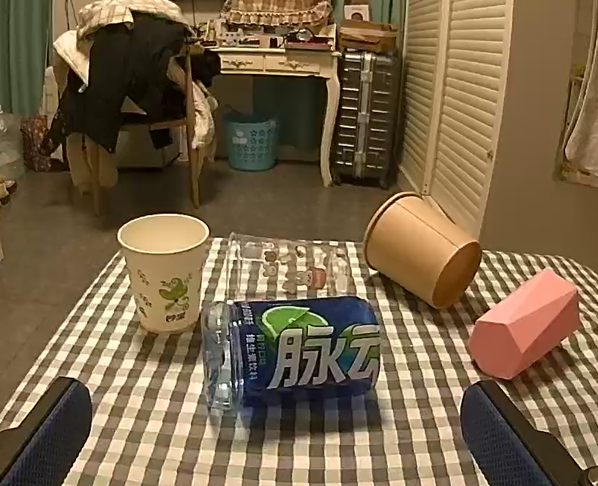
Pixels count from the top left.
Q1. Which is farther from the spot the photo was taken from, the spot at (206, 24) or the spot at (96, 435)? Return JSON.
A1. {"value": "spot at (206, 24)"}

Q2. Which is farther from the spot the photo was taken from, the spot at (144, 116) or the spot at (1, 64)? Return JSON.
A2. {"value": "spot at (1, 64)"}

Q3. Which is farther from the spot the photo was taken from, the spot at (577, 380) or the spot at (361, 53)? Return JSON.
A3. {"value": "spot at (361, 53)"}

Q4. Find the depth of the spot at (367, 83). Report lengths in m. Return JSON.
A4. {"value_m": 2.14}

